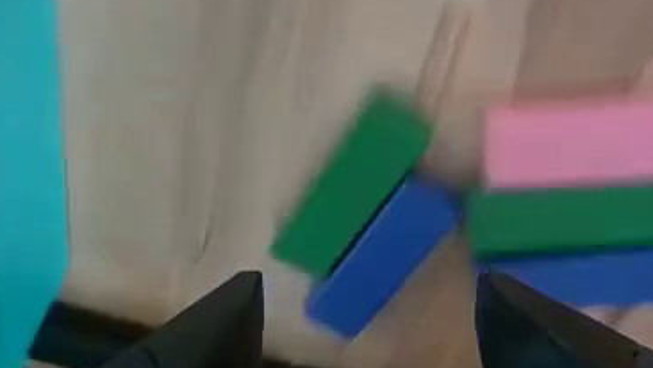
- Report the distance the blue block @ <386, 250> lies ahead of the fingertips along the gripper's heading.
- ~10.1 cm
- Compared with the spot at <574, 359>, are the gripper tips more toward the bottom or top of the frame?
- Top
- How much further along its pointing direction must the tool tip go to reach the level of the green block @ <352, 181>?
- ~10.2 cm
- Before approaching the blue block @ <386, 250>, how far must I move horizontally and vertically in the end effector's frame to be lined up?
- 1.3 cm right, 3.7 cm down
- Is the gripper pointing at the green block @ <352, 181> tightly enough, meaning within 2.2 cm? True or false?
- True
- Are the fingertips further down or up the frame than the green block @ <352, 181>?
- Down
